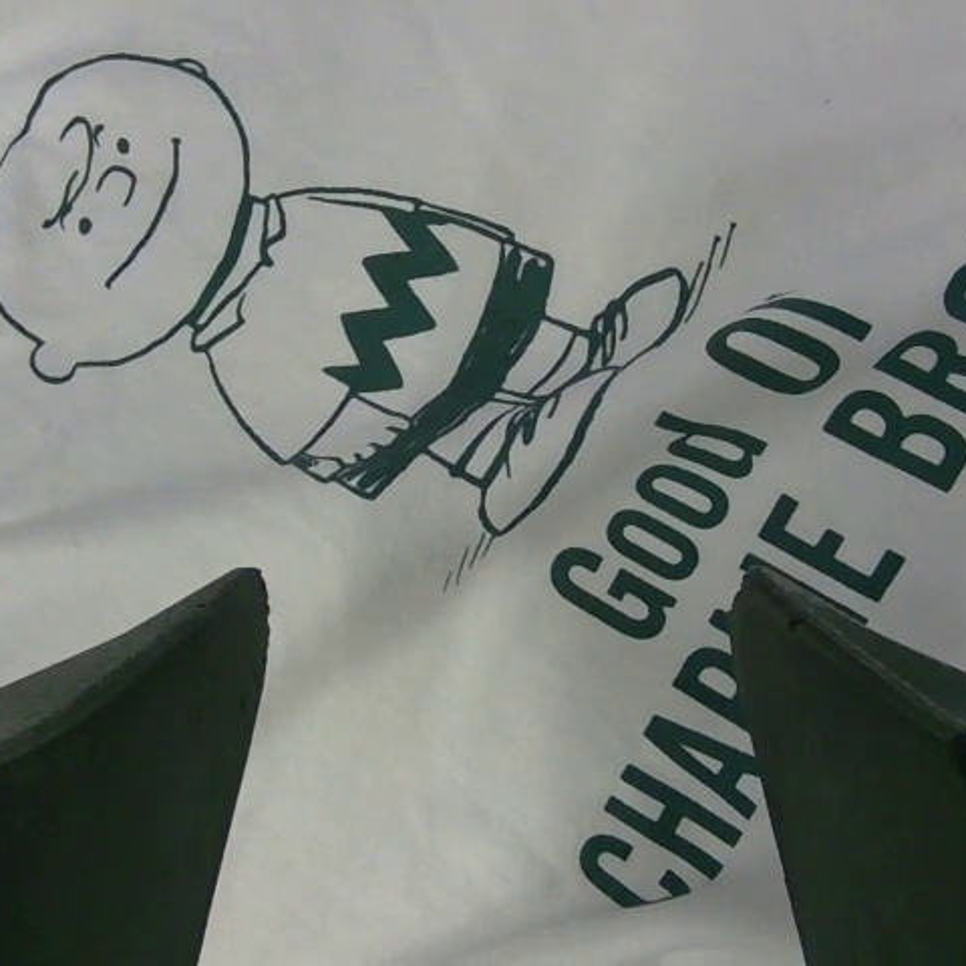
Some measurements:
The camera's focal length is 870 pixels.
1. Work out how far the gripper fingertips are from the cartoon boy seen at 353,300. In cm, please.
I estimate 11.3 centimeters.
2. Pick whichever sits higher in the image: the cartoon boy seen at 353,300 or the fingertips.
In the image, the cartoon boy seen at 353,300 appears higher than the fingertips.
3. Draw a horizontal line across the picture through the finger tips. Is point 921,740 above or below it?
In the picture, point 921,740 is below the finger tips.
